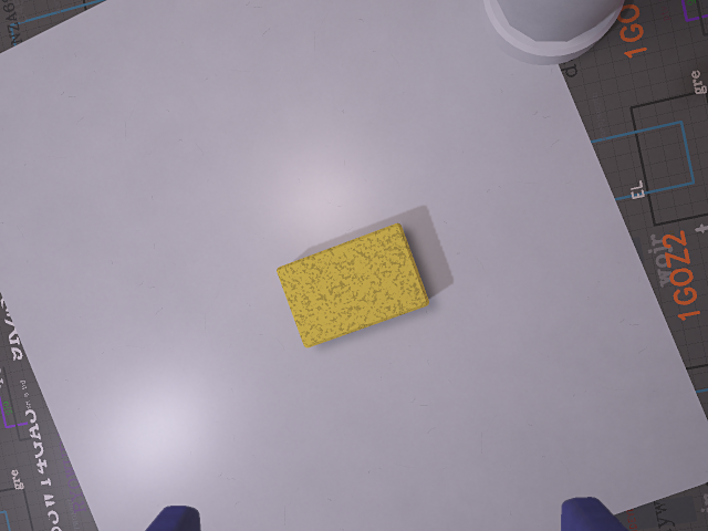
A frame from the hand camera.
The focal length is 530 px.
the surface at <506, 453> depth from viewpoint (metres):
0.369
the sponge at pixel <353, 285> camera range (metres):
0.346
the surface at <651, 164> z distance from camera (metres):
0.353
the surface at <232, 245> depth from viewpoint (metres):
0.382
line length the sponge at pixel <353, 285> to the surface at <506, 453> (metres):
0.160
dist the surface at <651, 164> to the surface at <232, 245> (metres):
0.292
